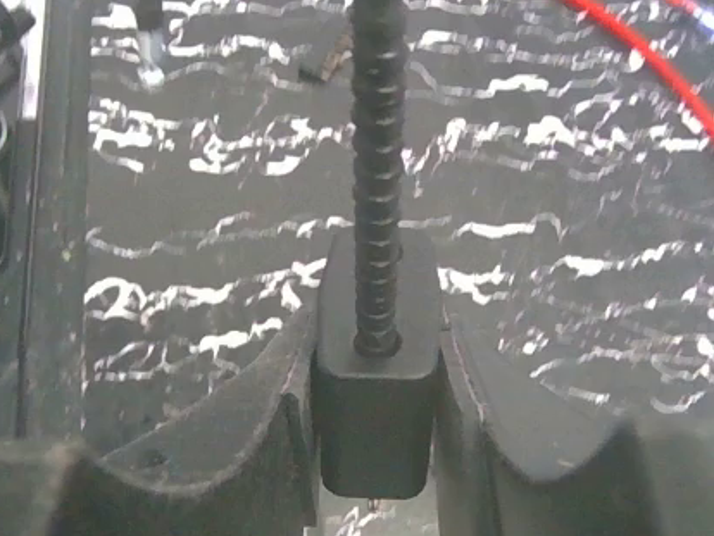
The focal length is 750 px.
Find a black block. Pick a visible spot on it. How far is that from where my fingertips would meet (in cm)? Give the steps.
Where the fingertips would meet: at (381, 317), depth ≈ 14.9 cm
Black block: at (371, 390), depth ≈ 10.7 cm
Forward = object depth − fingertip depth = 10.7 − 14.9 = -4.2 cm
Right of the fingertips ≈ -0.1 cm
Down from the fingertips ≈ 0.5 cm
Straight-line distance = √(forward² + right² + down²) = √((-4.2)² + (-0.1)² + 0.5²) = 4.2 cm
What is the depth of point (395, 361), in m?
0.109
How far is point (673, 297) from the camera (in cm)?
54.7
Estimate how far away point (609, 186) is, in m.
0.594
